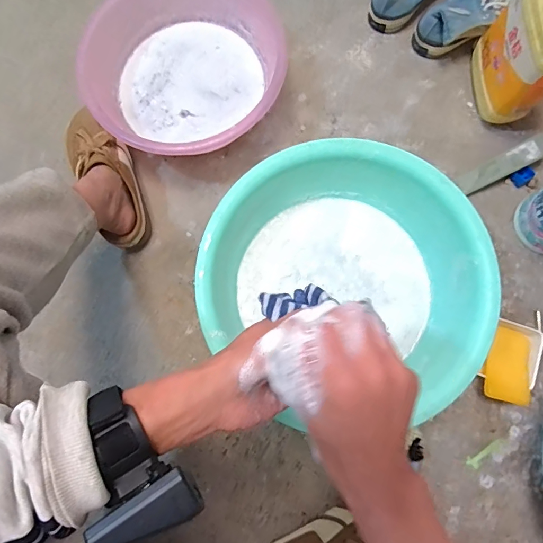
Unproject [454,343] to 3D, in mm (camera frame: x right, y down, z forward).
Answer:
(232, 91, 532)

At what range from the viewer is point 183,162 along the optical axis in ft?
2.202

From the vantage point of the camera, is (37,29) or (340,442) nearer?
(340,442)

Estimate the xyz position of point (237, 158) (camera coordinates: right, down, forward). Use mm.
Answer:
(-58, -189, 678)

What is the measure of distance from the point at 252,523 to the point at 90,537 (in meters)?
0.402

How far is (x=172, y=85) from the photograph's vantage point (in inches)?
26.45

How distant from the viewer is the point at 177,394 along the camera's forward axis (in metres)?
0.270

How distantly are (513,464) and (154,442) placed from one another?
564 millimetres

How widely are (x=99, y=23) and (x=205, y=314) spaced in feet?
1.585

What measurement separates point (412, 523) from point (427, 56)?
2.390 feet

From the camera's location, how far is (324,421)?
0.251m

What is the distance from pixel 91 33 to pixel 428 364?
0.683m

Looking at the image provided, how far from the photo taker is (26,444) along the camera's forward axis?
0.229 metres

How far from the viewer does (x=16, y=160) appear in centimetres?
69.1

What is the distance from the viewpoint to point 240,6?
634 millimetres

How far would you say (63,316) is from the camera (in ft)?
2.070

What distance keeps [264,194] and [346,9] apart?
425 mm

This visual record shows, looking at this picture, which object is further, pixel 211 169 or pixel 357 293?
pixel 211 169

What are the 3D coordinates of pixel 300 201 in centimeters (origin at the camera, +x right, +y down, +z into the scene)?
(4.4, -10.8, 62.5)

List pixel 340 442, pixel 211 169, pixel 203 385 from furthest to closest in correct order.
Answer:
1. pixel 211 169
2. pixel 203 385
3. pixel 340 442

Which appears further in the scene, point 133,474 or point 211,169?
point 211,169

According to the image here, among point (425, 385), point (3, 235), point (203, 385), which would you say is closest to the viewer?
point (203, 385)

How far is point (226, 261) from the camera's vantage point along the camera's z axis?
559 millimetres
